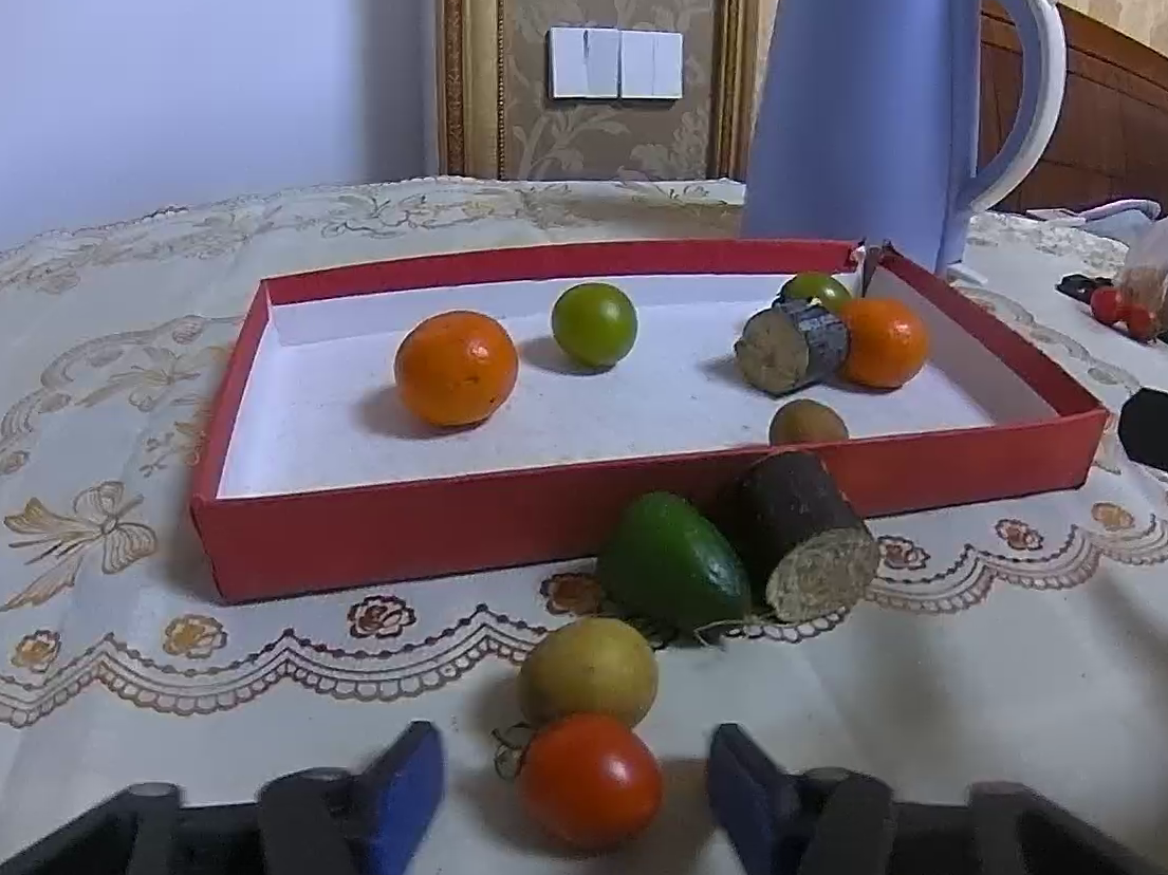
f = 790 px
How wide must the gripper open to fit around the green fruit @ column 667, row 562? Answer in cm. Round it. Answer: Roughly 4 centimeters.
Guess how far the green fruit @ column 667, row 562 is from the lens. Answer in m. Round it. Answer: Roughly 0.19 meters.
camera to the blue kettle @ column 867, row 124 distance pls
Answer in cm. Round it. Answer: Roughly 38 centimeters.
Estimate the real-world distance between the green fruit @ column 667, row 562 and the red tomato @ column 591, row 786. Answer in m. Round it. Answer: Roughly 0.07 meters.
